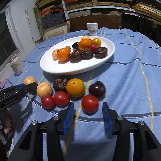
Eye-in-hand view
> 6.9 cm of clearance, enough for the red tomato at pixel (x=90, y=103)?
yes
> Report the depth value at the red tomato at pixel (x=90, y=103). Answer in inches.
5
